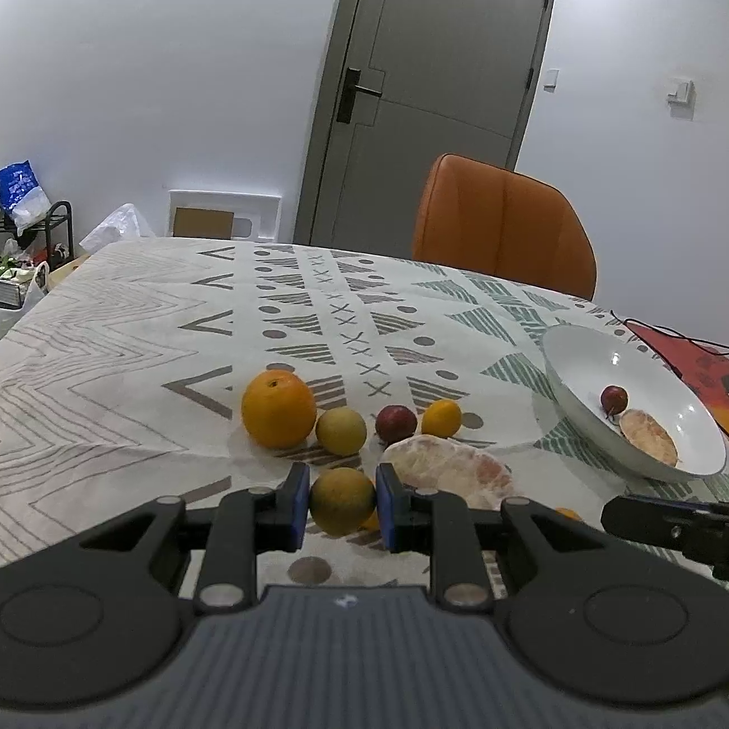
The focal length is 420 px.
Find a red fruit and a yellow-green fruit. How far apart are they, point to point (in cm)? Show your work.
Red fruit: pixel (394, 424), depth ≈ 23.5 cm
Yellow-green fruit: pixel (341, 497), depth ≈ 12.7 cm
Gap in the image plane ≈ 3.1 cm
Depth gap = 23.5 - 12.7 = 10.8 cm
Total distance = √(gap in the image plane² + depth gap²) = √(3.1² + 10.8²) = 11.2 cm
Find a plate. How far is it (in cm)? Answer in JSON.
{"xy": [584, 360], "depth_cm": 35.7}
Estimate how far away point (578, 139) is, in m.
1.167
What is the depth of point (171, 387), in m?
0.239
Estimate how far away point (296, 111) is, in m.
1.378
